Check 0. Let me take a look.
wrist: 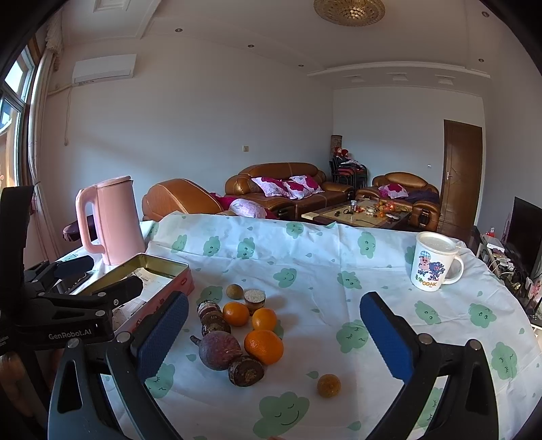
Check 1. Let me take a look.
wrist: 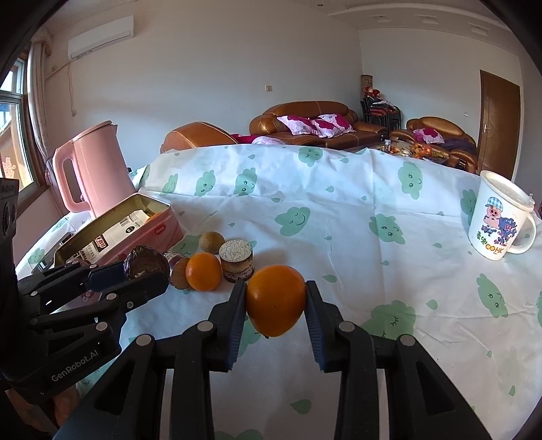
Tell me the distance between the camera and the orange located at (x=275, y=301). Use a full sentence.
In this image, the depth of the orange located at (x=275, y=301) is roughly 0.10 m.
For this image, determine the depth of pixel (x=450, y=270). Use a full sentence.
Pixel (x=450, y=270) has a depth from the camera of 0.17 m.
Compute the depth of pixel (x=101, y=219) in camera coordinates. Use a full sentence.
Relative to the camera, pixel (x=101, y=219) sits at a depth of 0.27 m.
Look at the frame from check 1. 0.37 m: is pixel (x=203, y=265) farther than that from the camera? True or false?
false
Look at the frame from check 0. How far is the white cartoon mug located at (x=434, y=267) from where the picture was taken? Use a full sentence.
The distance from the camera to the white cartoon mug located at (x=434, y=267) is 0.30 m.
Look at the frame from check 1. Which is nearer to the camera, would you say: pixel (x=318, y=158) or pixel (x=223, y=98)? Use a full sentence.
Comparing pixel (x=318, y=158) and pixel (x=223, y=98), the smaller distance from the camera belongs to pixel (x=318, y=158).
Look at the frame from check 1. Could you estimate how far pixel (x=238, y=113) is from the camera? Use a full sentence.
Relative to the camera, pixel (x=238, y=113) sits at a depth of 2.38 m.
